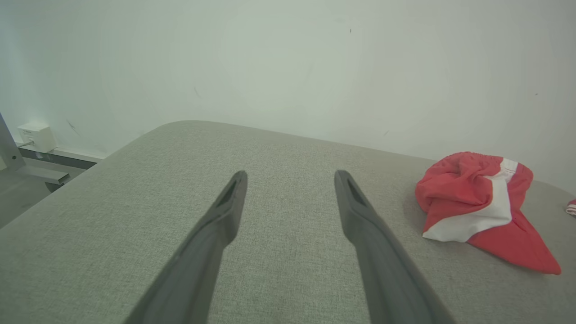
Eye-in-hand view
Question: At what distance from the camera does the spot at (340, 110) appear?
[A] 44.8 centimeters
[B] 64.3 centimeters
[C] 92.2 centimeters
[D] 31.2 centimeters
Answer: B

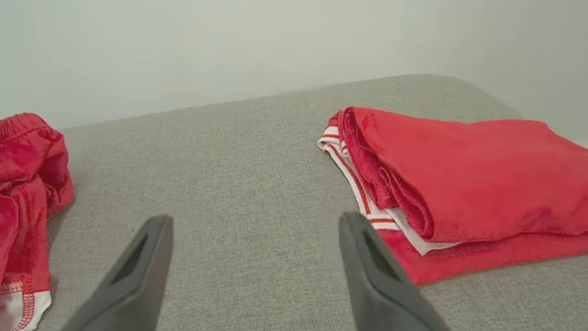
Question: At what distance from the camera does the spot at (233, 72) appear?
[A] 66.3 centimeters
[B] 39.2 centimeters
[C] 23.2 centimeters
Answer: A

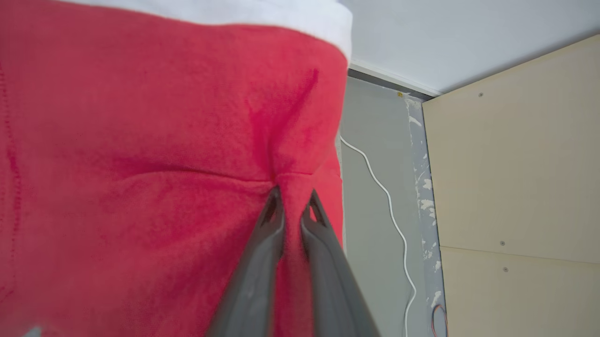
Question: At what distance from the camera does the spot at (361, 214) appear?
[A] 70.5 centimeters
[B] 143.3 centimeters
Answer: A

